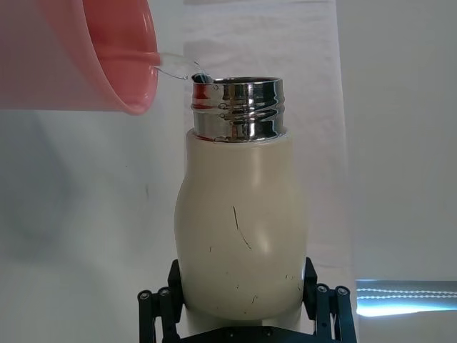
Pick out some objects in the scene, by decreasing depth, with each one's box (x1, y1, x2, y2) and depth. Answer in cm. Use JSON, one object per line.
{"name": "white cloth", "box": [184, 0, 355, 290], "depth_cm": 56.2}
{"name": "pink plastic cup", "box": [0, 0, 159, 114], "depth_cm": 9.2}

